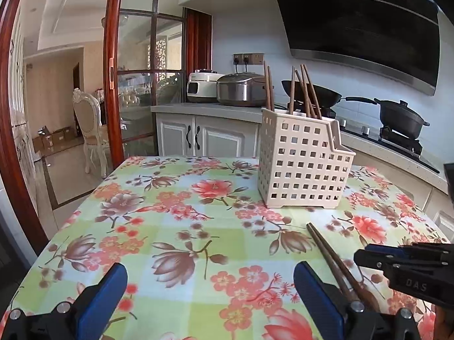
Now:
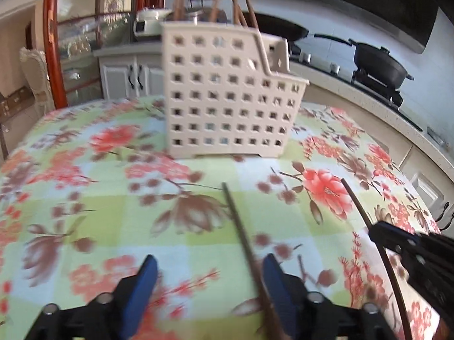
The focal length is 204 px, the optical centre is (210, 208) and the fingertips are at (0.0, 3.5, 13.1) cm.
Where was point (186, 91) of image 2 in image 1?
[284, 161]
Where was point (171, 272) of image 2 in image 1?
[286, 274]
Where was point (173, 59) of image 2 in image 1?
[280, 139]
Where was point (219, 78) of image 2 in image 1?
[305, 153]
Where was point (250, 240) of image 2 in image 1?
[330, 257]
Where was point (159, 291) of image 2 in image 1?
[282, 286]
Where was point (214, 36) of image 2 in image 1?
[305, 124]
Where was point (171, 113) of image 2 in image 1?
[274, 175]
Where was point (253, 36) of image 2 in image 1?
[326, 125]
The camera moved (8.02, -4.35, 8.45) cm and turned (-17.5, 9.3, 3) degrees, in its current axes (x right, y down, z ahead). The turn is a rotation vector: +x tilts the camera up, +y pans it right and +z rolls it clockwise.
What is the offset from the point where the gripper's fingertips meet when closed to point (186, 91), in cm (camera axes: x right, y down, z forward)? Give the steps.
In image 1: (284, 161)
Lens distortion: too large to triangulate
Depth ≈ 16.4 cm
Right of the camera ≈ -2.2 cm
Down from the camera ≈ -10.7 cm
From the fingertips = (right, down, depth) − fingertips = (-2.2, -10.7, 16.4) − (0.0, 3.5, 13.1) = (-2.2, -14.2, 3.3) cm
Would closing now pinch that exact spot? no
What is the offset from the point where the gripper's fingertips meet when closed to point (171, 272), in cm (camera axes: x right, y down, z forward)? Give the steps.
In image 1: (286, 274)
Lens distortion: too large to triangulate
Depth ≈ 14.2 cm
Right of the camera ≈ -2.9 cm
Down from the camera ≈ 4.7 cm
From the fingertips = (right, down, depth) − fingertips = (-2.9, 4.7, 14.2) − (0.0, 3.5, 13.1) = (-2.9, 1.2, 1.1) cm
Would closing now pinch that exact spot? maybe
